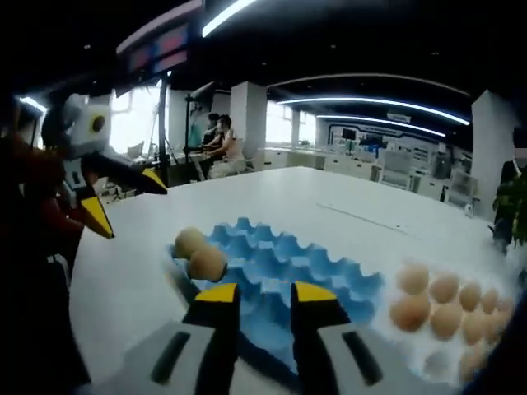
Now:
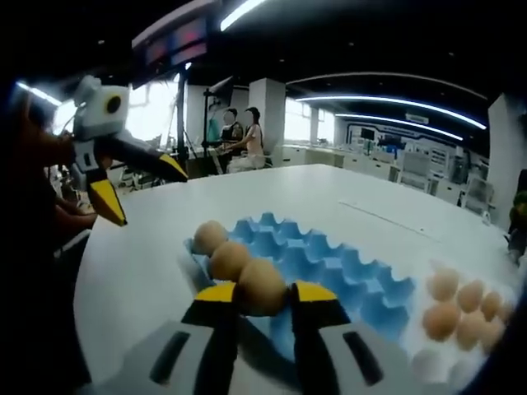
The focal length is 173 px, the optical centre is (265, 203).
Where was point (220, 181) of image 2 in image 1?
[200, 188]
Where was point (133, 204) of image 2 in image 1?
[118, 215]
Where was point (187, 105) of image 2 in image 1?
[169, 111]
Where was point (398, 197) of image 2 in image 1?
[376, 195]
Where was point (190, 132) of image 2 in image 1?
[172, 138]
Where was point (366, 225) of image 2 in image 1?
[340, 224]
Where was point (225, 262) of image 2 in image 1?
[203, 265]
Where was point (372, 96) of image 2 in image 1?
[353, 97]
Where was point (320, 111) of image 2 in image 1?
[302, 113]
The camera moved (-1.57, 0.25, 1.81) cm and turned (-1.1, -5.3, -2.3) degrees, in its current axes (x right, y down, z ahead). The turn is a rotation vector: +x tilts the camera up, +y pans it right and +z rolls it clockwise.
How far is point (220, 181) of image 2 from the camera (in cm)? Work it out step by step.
Match in image 1: (200, 188)
Lens distortion: small
Corrected for the turn = (200, 188) rotated by (1.1, 5.3, 2.3) degrees = (218, 183)
Parallax in x = 218 - 220 = -2 px, too small to triangulate
Estimated depth ≈ 58.2 cm
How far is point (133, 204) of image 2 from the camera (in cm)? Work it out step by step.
Match in image 1: (118, 215)
Lens distortion: too large to triangulate
Estimated depth ≈ 36.3 cm
